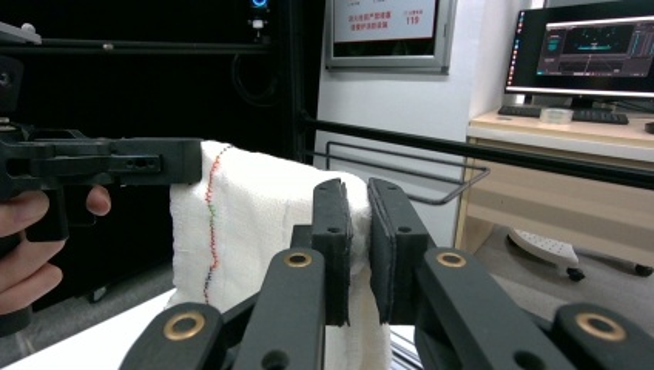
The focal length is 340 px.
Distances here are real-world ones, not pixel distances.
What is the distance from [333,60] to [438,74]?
1.754 ft

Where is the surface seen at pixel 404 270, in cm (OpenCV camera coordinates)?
(1.8, 2.0, 7.8)

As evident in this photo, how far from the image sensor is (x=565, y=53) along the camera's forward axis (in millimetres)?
1393

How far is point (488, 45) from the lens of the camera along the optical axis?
4.245 ft

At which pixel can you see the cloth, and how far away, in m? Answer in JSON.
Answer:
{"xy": [255, 201], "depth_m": 0.155}

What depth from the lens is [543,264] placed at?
1.66m

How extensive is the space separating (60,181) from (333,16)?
163.2 centimetres

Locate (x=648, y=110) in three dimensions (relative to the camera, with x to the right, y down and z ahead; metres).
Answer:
(1.293, -0.299, 1.338)

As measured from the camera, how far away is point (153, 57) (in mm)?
1202

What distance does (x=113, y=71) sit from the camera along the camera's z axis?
1.12 m

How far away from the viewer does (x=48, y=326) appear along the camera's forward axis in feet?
4.33

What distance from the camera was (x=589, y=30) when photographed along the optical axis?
52.08 inches

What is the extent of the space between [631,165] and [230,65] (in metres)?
1.49

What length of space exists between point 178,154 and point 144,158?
1.6cm

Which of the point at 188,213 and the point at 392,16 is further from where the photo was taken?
the point at 392,16

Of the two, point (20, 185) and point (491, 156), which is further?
point (491, 156)

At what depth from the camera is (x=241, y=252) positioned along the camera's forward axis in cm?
17.1

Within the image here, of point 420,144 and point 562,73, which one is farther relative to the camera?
point 562,73
